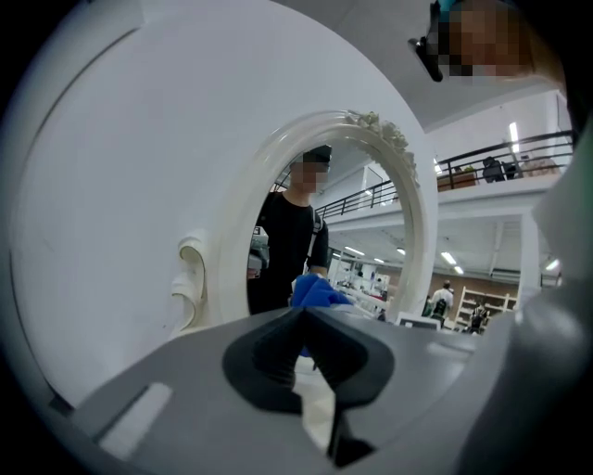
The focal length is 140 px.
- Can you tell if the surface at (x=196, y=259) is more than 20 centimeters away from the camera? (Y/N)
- N
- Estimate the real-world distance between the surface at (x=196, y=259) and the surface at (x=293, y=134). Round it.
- 22 centimeters
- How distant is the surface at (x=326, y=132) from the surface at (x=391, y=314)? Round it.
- 50 centimeters
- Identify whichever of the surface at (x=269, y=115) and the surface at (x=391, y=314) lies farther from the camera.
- The surface at (x=391, y=314)
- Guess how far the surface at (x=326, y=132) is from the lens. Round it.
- 22 centimeters
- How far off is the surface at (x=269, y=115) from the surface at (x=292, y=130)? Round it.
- 5 centimeters
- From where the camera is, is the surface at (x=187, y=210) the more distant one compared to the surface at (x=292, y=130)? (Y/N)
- N
